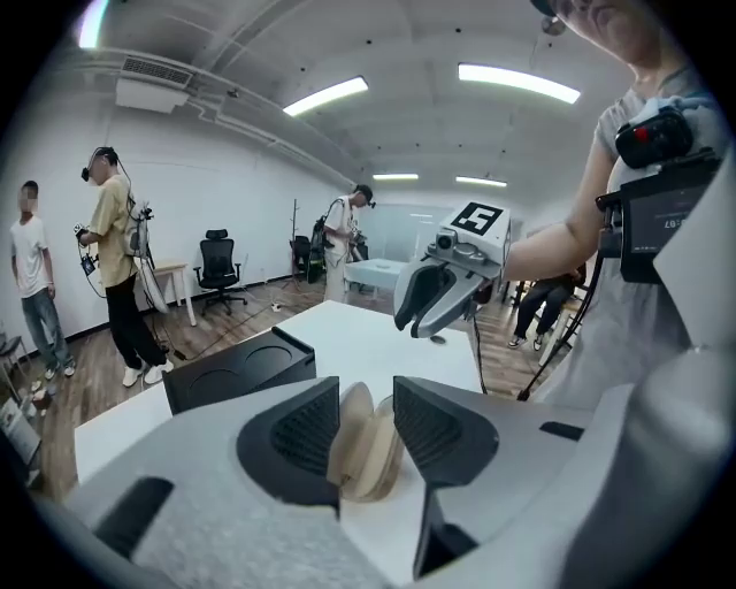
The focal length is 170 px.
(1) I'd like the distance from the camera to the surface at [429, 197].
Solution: 4.61 m
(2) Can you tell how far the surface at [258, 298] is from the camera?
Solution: 2.65 m
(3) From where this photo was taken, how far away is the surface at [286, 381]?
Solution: 0.25 m
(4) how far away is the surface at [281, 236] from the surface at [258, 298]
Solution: 1.57 m
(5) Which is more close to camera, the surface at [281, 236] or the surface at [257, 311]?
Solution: the surface at [257, 311]
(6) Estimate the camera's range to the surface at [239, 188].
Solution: 2.37 m
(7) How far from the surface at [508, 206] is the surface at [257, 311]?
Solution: 6.34 m
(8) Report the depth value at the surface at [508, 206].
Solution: 3.78 m
